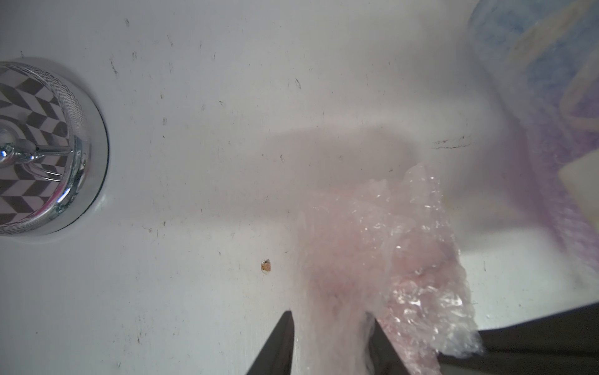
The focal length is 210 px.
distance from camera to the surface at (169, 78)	20 centimetres
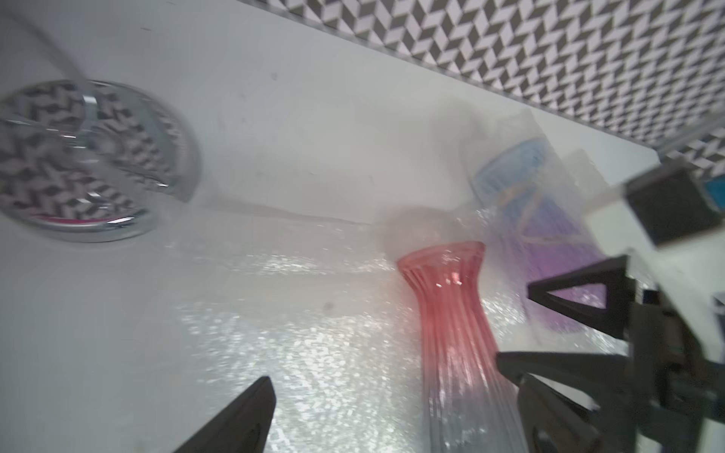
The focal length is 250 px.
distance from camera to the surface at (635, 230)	13 centimetres
